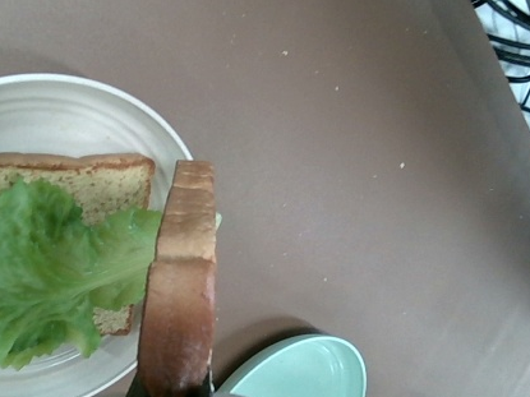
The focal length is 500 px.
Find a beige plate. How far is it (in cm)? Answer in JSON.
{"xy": [35, 98], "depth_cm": 24.4}
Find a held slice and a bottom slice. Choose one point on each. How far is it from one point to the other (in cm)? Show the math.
Held slice: at (178, 276), depth ≈ 13.7 cm
Bottom slice: at (81, 179), depth ≈ 26.2 cm
Difference across the image ≈ 6.5 cm
Depth difference = 26.2 − 13.7 = 12.5 cm
Straight-line distance = √(difference across the image² + depth difference²) = √(6.5² + 12.5²) = 14.1 cm
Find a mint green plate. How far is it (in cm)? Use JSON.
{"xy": [304, 378], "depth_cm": 44.6}
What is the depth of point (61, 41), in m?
0.258
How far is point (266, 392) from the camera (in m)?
0.421
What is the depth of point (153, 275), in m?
0.137
